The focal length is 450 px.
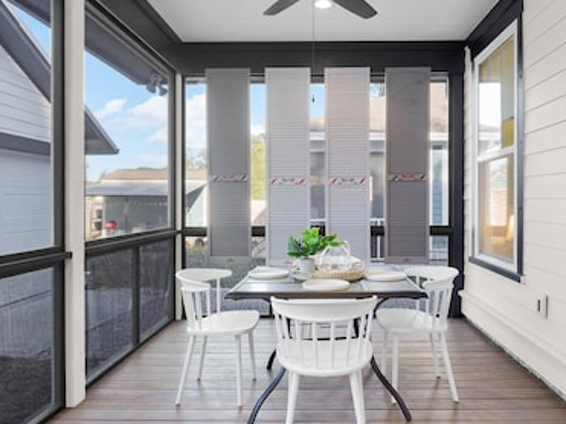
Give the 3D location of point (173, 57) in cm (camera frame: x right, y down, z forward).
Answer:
(-109, -157, 466)

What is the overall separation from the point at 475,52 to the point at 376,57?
1.01 metres

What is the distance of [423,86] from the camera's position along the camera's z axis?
4.66 m

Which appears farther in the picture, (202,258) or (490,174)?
(202,258)

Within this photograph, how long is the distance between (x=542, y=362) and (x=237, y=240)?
3033 millimetres

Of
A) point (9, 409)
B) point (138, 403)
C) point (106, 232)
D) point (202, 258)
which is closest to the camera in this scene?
point (9, 409)

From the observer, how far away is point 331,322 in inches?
87.7

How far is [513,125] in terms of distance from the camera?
366 centimetres

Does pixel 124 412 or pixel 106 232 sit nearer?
pixel 124 412

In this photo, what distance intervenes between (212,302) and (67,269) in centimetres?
196

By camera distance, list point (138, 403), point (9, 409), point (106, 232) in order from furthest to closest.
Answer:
1. point (106, 232)
2. point (138, 403)
3. point (9, 409)

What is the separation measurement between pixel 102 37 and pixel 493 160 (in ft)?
11.4

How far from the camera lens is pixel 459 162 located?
4.70m

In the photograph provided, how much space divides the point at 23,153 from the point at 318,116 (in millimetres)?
2969

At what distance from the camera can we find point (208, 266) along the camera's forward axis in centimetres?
496

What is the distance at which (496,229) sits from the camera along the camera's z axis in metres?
4.06

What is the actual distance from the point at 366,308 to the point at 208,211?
299cm

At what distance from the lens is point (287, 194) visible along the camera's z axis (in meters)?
4.80

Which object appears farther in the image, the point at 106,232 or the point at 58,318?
the point at 106,232

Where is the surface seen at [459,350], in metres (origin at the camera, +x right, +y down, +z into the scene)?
(1.51, 1.17, 3.76)

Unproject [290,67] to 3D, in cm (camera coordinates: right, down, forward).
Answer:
(10, -153, 479)

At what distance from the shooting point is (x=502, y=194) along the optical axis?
154 inches

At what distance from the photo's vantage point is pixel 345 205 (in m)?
4.72
